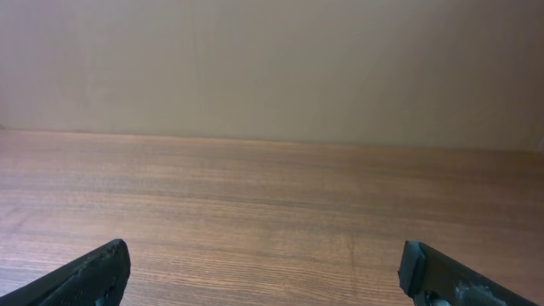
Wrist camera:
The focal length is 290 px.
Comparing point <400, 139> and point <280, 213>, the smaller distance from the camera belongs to point <280, 213>.
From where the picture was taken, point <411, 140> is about 60.5 cm away.
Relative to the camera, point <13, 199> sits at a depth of 43.4 cm.
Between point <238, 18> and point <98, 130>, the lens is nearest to point <238, 18>.
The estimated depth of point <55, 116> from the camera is 66.9 cm.
